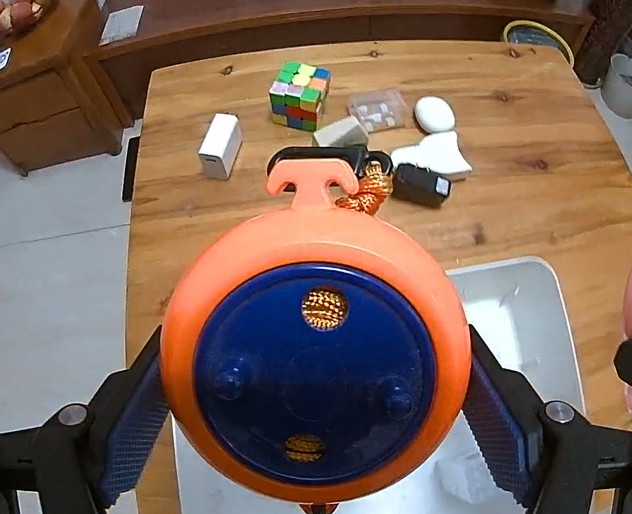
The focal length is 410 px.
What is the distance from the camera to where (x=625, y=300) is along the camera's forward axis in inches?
4.64

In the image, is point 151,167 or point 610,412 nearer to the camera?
point 610,412

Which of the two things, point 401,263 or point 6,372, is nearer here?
point 401,263

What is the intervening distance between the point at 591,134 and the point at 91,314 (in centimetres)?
123.4

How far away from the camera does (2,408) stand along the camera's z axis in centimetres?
91.7

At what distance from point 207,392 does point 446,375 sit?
0.052 m

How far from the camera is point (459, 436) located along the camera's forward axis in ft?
1.070

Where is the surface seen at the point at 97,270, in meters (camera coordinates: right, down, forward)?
(-0.651, 0.050, 1.088)

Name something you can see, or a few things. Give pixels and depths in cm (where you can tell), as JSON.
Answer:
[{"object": "clear packet", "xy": [378, 109]}, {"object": "white charger cube", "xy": [219, 155], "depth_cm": 38.8}, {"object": "beige wedge", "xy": [341, 132], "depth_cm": 40.2}, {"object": "long low cabinet", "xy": [284, 1], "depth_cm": 99.3}, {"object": "colourful puzzle cube", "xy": [299, 94], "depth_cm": 40.4}, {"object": "round orange reel", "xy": [316, 364], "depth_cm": 8.4}]

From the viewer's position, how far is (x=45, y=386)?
953 millimetres

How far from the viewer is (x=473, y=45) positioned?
1.694 feet

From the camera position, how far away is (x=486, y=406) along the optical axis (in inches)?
3.25

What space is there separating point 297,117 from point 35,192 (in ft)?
4.110

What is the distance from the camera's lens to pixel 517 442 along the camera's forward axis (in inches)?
2.63

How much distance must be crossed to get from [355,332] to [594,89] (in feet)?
6.229

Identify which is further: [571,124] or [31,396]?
[31,396]

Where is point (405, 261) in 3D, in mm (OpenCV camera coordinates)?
(18, 1, 83)

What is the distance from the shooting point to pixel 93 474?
0.060 metres
